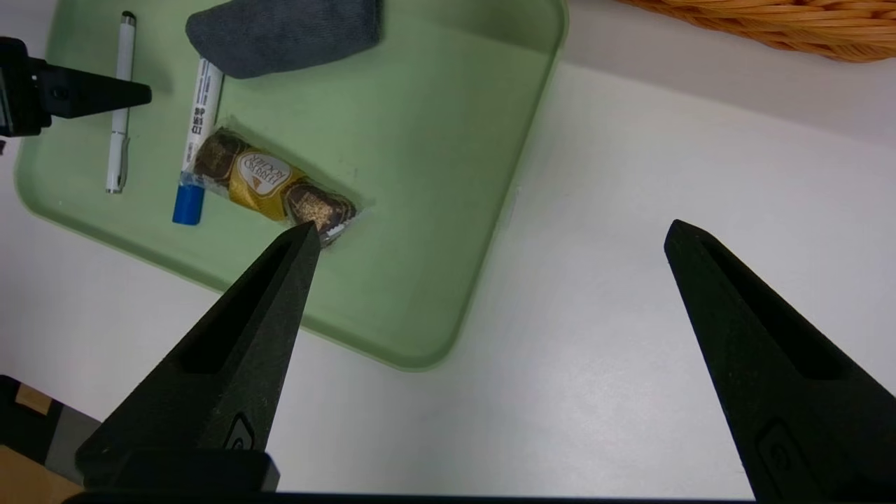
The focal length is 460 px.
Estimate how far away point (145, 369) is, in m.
0.35
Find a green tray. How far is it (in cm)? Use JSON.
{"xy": [402, 121], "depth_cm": 31.3}
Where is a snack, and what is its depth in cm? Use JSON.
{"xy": [241, 172], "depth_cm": 29.6}
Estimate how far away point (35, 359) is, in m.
0.37
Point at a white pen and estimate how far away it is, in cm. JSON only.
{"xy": [116, 173], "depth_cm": 34.9}
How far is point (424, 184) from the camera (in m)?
0.31
